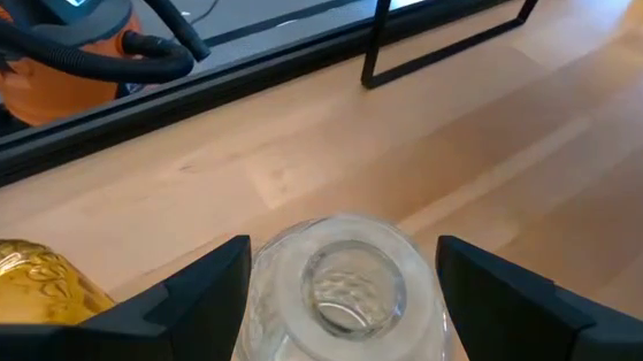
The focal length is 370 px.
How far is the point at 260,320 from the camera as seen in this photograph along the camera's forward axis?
7.32 inches

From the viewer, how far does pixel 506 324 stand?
0.247 feet

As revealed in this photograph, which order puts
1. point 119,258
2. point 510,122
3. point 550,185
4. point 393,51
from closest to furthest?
point 119,258 < point 550,185 < point 510,122 < point 393,51

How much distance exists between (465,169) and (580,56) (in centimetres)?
19.9

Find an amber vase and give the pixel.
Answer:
(6, 279)

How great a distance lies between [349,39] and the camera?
1.031 ft

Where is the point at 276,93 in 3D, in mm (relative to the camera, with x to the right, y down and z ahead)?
(-36, -68, 293)

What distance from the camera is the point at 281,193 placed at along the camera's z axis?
23.8 cm

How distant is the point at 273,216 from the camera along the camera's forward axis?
22.7cm

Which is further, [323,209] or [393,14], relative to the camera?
[393,14]

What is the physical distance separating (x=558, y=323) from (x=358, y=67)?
0.284 metres

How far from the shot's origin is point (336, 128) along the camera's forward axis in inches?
10.86

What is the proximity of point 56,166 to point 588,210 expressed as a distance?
1.143 ft

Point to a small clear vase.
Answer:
[338,297]

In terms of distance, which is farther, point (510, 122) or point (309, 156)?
point (510, 122)

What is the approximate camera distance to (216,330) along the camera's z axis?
76mm

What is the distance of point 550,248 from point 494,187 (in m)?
0.050

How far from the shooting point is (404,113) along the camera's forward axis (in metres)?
0.290

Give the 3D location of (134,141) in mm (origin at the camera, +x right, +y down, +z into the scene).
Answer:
(-130, -27, 252)
